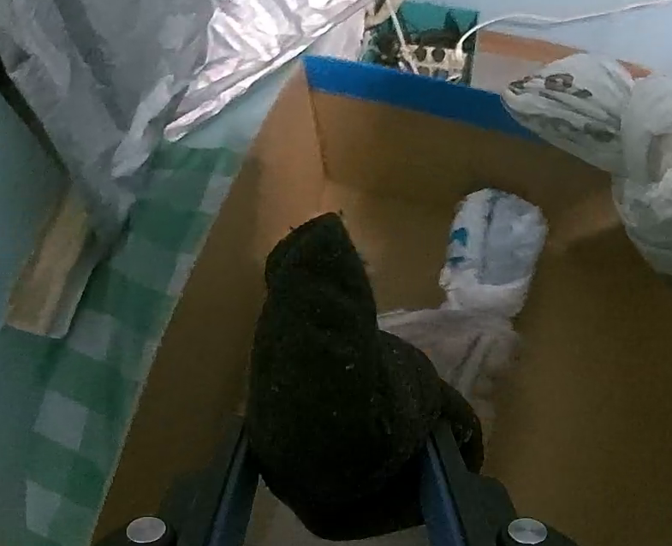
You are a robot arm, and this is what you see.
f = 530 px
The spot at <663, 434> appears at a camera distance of 209 millimeters.
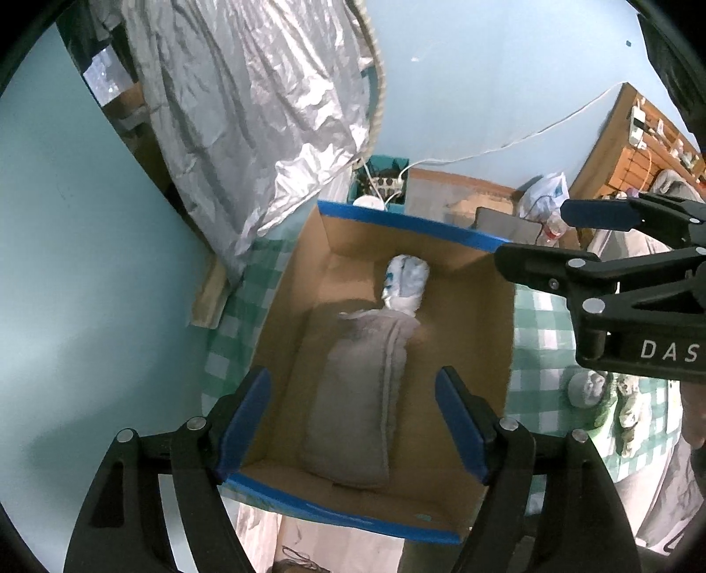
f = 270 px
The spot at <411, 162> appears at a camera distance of 1235 millimeters.
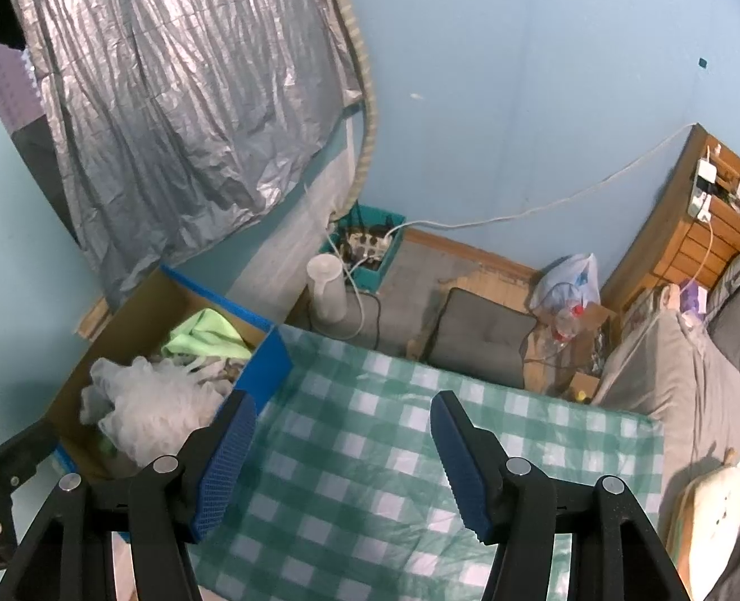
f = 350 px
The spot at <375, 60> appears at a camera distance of 934 millimeters.
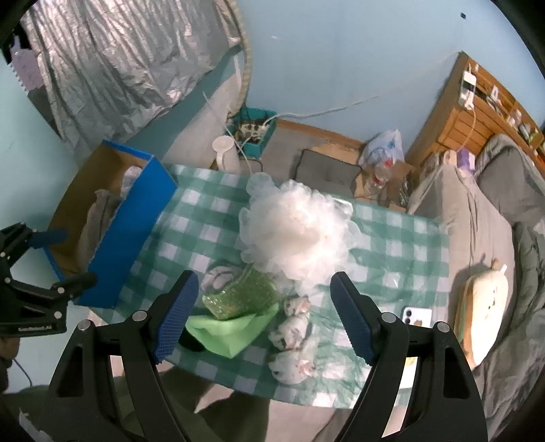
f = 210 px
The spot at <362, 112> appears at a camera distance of 1021 millimeters.
